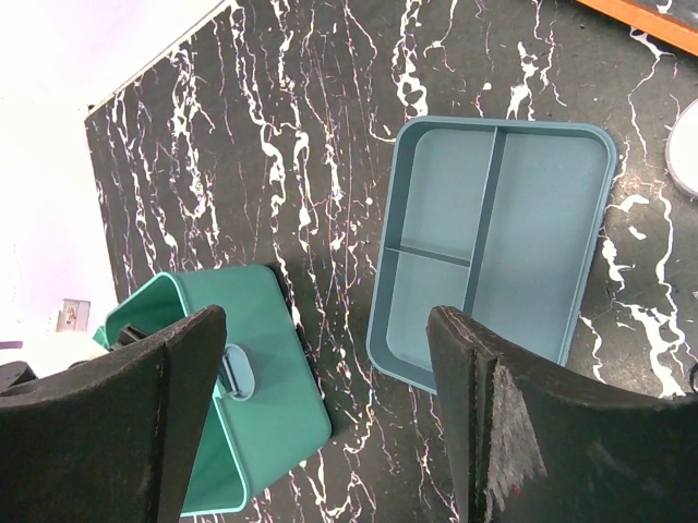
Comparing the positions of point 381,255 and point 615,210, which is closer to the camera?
point 615,210

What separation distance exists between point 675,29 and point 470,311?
21.6 centimetres

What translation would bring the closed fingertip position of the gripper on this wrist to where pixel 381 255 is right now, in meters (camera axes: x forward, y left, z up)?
(0.212, -0.034, 0.025)

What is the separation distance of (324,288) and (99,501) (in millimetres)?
365

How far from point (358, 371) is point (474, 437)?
0.330 meters

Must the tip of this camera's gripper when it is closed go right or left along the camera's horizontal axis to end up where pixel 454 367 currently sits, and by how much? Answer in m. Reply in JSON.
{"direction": "right", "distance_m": 0.037}

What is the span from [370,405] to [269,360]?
0.354 feet

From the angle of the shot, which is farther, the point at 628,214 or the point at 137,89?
the point at 137,89

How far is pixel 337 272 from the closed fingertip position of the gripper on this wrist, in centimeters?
27.6

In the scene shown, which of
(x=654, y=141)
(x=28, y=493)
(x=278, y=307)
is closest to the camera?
(x=28, y=493)

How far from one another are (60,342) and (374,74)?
36.3 centimetres

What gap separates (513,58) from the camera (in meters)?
0.312

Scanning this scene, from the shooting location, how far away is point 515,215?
321 mm

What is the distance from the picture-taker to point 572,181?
0.973 ft

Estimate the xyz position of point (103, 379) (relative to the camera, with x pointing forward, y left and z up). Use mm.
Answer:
(79, 46, -21)

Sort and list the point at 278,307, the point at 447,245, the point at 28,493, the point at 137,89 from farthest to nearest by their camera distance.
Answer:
the point at 137,89 > the point at 278,307 > the point at 447,245 > the point at 28,493

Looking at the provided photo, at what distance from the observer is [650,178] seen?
0.273 m

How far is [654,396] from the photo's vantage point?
0.929 feet

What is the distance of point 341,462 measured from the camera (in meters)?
0.449

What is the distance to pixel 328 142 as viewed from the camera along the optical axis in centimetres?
41.5

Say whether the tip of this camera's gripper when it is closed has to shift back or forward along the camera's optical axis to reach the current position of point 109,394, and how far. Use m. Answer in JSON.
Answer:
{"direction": "back", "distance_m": 0.076}

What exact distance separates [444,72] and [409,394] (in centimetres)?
27.9

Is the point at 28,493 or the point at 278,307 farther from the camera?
the point at 278,307

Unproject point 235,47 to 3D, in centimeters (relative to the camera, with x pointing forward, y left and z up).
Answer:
(47.6, 12.8, 24.4)

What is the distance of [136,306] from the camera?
463mm

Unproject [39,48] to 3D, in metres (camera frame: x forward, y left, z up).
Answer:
(0.540, 0.394, 0.276)

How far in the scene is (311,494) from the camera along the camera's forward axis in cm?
48.0
